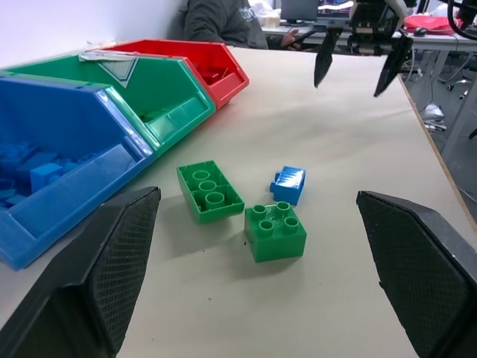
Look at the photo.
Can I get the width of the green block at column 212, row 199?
Approx. 3 centimeters.

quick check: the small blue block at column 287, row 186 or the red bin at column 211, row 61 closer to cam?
The small blue block.

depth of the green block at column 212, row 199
Approx. 21 centimeters.

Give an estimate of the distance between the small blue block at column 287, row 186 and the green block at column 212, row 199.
Approx. 6 centimeters.

